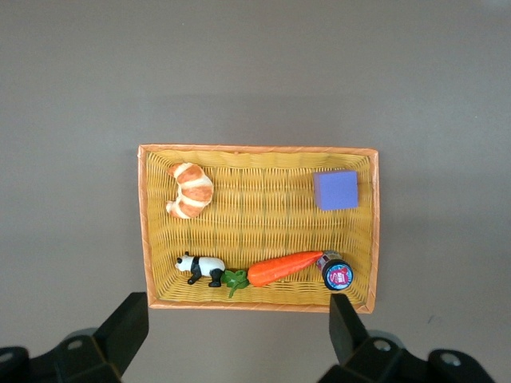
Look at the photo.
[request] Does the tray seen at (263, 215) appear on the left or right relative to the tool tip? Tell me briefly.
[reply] My answer: right.
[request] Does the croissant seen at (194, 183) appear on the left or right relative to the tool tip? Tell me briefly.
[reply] My answer: left.
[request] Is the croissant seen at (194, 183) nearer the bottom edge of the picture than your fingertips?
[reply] No.
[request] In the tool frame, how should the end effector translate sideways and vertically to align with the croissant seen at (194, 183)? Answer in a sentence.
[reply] Go 9.8 cm to the left and 4.9 cm up.
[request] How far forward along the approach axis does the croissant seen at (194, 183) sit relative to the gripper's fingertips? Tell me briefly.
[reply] Estimated 36.5 cm.
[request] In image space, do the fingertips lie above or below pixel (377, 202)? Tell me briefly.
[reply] The fingertips appear below pixel (377, 202) in the picture.
